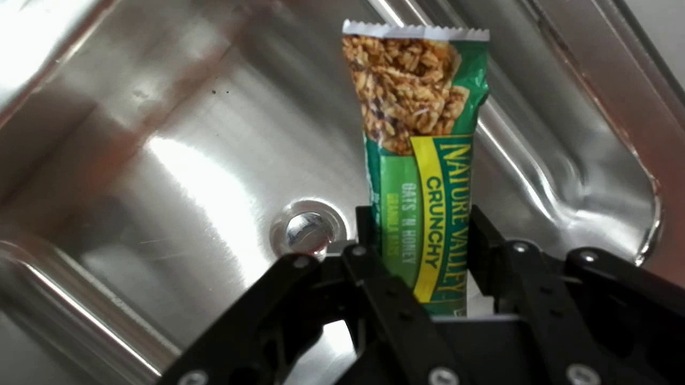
Out of the point at (96, 133) and the point at (380, 266), the one further from the camera is the point at (96, 133).
Seen from the camera, the rectangular stainless steel sink at (289, 128) lies at a depth of 31.7 cm.
The point at (306, 146) lies at roughly 32.1 cm from the camera.
The depth of the point at (21, 286) is 31.5 cm.
The camera sees the point at (131, 122) at a depth of 31.0 cm.
As far as I can tell, the point at (566, 314) is 8.6 cm from the camera.
Going straight from the rectangular stainless steel sink at (289, 128) to the point at (306, 146) covers 2.0 cm.
